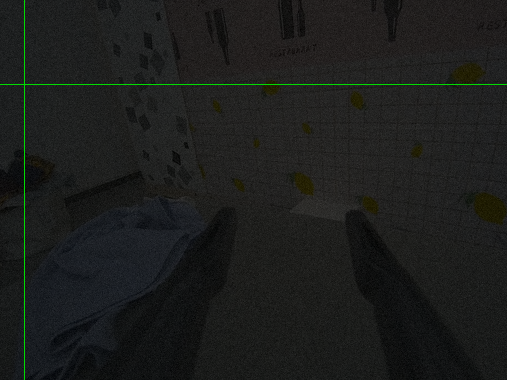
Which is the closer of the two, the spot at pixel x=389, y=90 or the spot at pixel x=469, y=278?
The spot at pixel x=469, y=278
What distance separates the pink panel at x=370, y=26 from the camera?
Around 0.711 m
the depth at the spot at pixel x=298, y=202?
Around 1.088 m
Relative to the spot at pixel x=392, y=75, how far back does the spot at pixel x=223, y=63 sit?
Around 0.329 m
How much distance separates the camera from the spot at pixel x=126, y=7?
Around 1.238 m
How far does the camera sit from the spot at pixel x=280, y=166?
Around 1.078 m
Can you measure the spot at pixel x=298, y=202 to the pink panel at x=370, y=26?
Around 0.638 m
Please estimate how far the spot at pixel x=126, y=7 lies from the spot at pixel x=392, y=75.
Around 1.179 m
